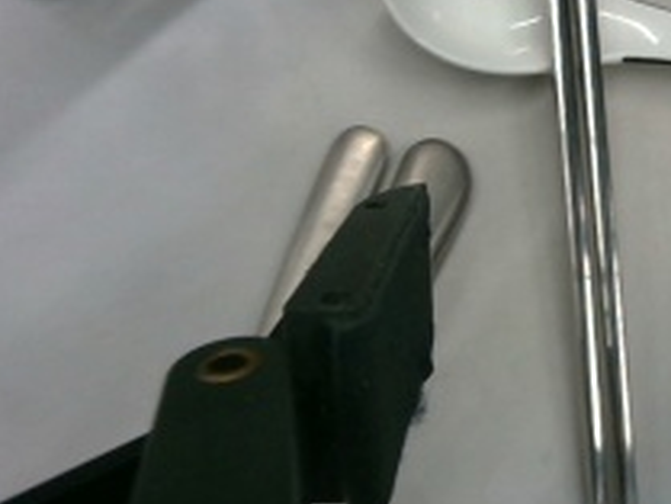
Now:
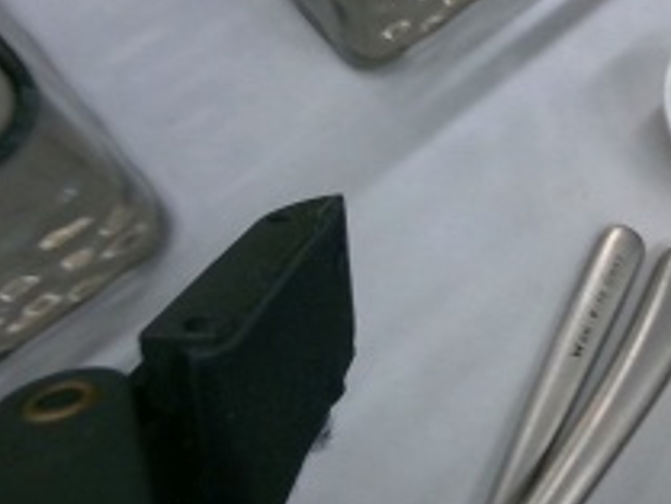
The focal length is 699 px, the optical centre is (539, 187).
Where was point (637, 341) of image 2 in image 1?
hidden
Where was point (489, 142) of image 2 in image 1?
[200, 55]
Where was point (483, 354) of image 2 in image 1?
[206, 286]
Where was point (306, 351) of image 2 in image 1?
on the gripper
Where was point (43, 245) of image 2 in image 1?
out of view
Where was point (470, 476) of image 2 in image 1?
hidden
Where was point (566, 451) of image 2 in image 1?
hidden
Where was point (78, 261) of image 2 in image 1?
out of view
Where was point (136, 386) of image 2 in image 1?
on the gripper
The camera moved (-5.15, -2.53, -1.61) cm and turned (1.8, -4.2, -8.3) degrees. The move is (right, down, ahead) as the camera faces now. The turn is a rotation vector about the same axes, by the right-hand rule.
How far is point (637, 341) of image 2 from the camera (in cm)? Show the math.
Same point in image 1: hidden, so can't triangulate
Estimated depth ~ 18.3 cm
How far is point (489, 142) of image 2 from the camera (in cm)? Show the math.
Same point in image 1: (200, 55)
Lens distortion: small
With the camera's turn undone = (200, 55) rotated by (-1.8, 4.2, 8.3) degrees = (283, 39)
Shift in x = 283 - 489 = -206 px
Pixels from centre = 283 - 539 = -256 px
Depth = (focal length * move right - pixels from centre * move ahead) / shift = (699 * (-5.15) - (-256) * (-1.61)) / (-206) = (-3599.85 - 412.16) / (-206) = -4012.01 / (-206) = 19.5 cm
